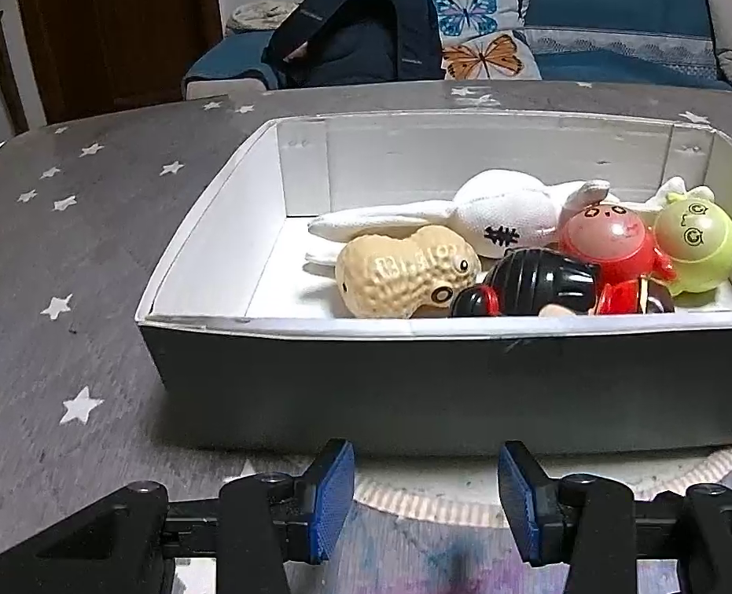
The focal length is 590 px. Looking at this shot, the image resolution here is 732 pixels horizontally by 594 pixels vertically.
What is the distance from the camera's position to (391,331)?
179 millimetres

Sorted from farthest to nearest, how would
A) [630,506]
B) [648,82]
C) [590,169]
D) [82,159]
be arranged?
[648,82] > [82,159] > [590,169] > [630,506]

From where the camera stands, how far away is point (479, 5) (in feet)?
4.774

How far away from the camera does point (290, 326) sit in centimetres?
18.5

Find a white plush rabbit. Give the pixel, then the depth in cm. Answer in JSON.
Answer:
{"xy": [502, 209], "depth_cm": 28.7}

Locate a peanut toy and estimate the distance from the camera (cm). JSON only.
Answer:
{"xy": [402, 272], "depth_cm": 25.7}

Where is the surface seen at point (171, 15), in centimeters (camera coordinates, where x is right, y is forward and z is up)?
(-78.5, 201.7, 109.8)

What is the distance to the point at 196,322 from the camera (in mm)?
190

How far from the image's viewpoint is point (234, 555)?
0.076 metres

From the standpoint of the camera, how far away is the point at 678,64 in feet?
5.322

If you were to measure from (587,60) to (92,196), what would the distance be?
5.305 feet

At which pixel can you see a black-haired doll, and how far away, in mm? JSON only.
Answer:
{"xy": [534, 280], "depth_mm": 218}

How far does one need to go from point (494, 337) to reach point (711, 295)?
177 mm

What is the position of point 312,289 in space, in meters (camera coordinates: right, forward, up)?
(-0.029, 0.311, 0.004)

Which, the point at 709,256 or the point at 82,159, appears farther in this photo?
the point at 82,159

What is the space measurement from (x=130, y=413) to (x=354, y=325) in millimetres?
138

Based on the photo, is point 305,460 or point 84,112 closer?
point 305,460

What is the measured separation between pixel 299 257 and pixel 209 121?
29.0cm

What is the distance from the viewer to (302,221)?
1.207 feet

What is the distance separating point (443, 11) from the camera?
57.44 inches
